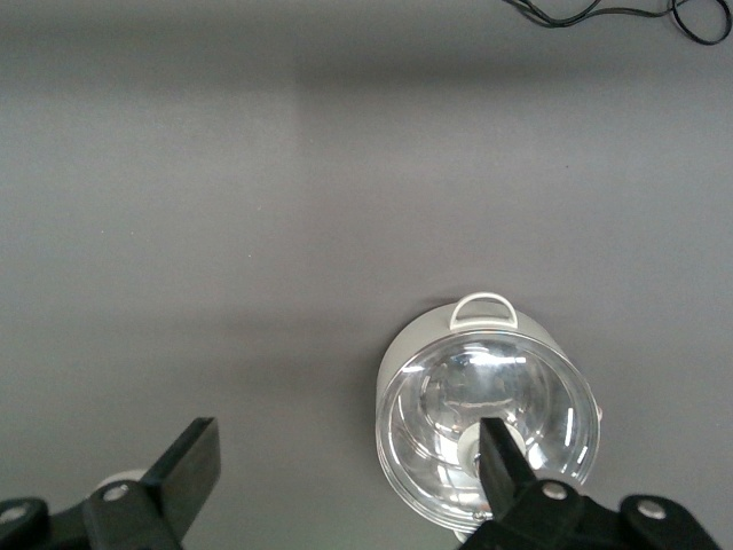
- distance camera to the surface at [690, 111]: 533 mm
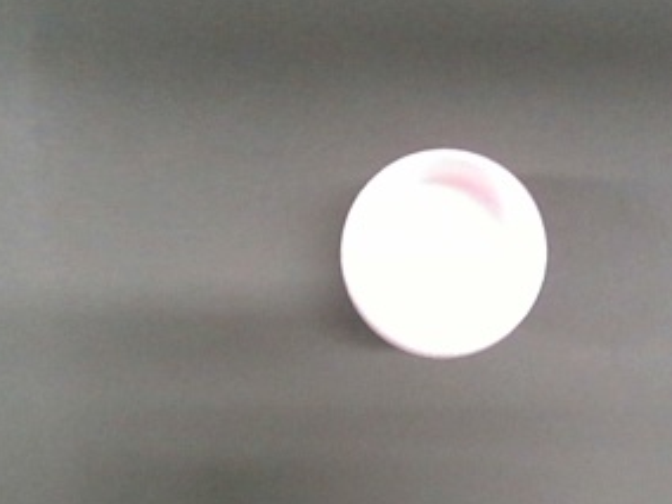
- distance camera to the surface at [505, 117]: 419 mm
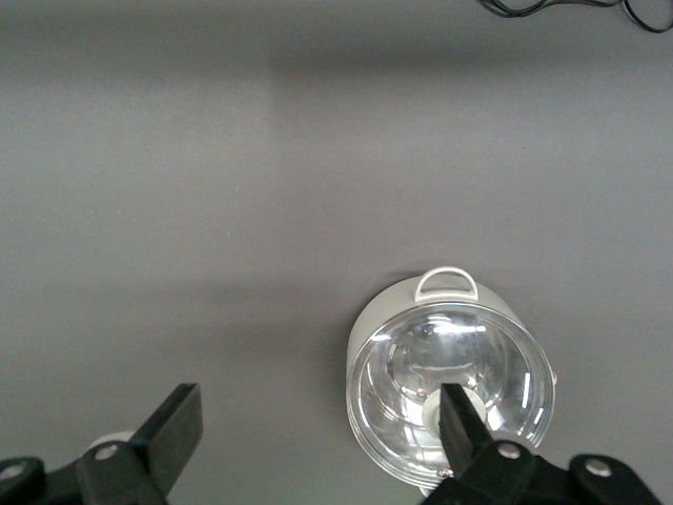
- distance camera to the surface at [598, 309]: 577 mm
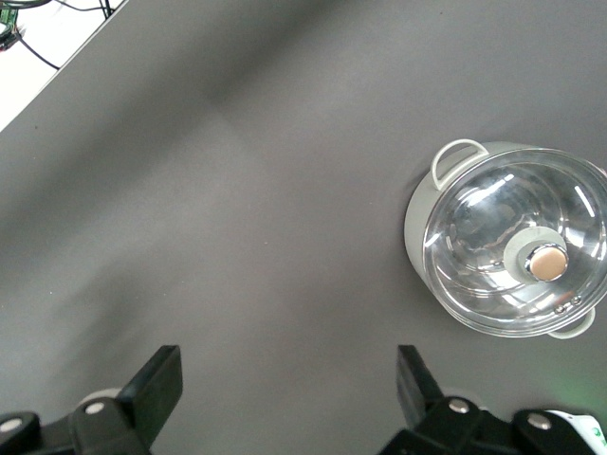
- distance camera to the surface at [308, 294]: 618 mm
